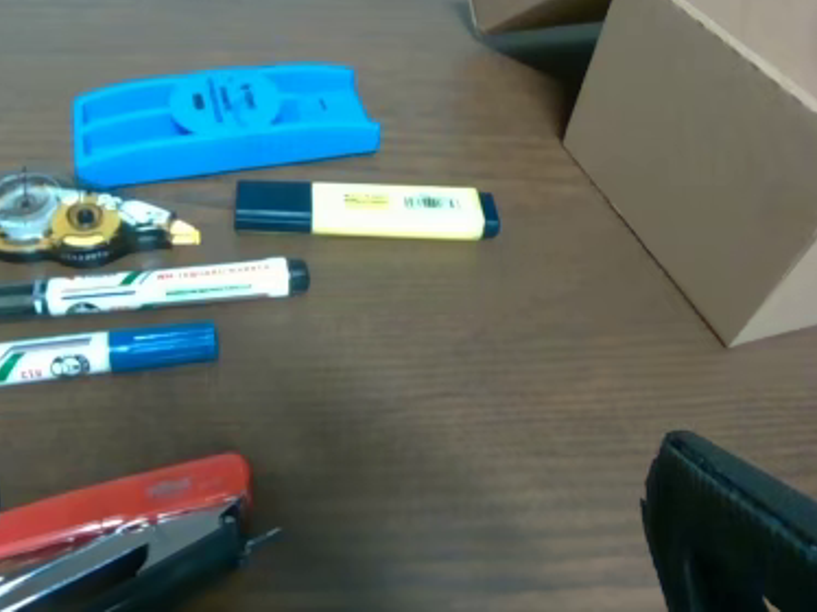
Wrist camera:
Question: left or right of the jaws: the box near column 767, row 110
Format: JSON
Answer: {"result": "right"}

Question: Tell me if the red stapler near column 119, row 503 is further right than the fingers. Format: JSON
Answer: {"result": false}

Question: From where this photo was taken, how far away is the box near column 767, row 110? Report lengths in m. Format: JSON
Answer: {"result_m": 0.240}

